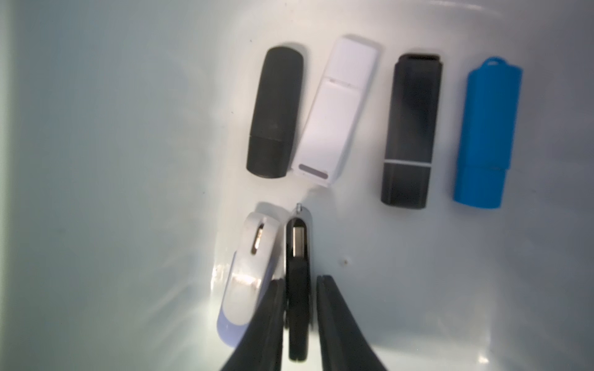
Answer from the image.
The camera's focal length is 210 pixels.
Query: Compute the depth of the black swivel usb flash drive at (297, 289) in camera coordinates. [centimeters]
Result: 8.7 cm
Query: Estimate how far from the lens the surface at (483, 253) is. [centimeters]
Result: 9.2 cm
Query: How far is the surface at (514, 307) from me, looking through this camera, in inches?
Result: 3.6 in
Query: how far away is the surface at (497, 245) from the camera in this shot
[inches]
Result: 3.6 in
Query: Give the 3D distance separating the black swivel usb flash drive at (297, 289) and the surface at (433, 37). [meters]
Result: 0.115 m
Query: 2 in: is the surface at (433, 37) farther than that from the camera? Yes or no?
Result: yes
